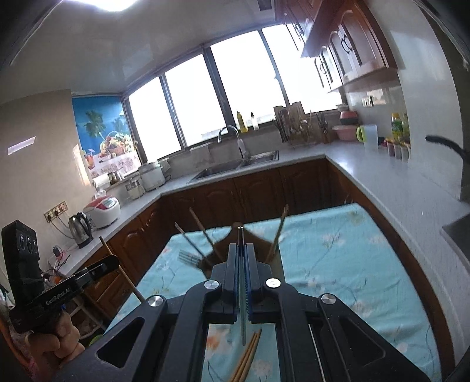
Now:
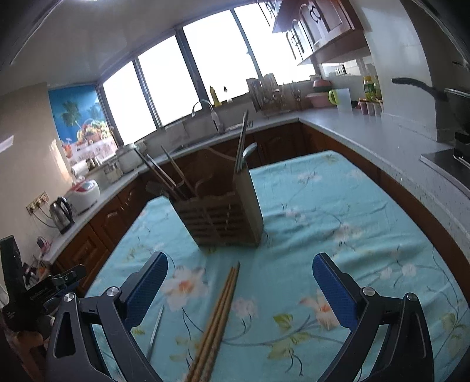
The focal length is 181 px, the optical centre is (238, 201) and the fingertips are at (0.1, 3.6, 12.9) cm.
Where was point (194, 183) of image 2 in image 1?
[225, 251]
